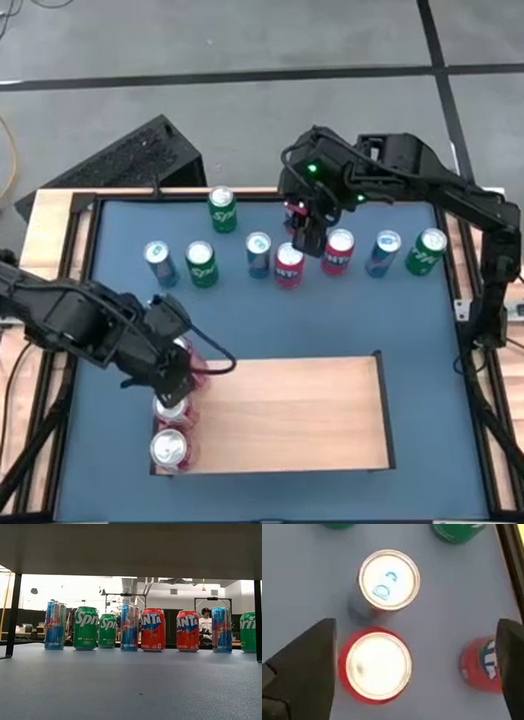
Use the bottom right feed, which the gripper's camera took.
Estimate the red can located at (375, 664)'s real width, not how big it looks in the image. around 59 mm
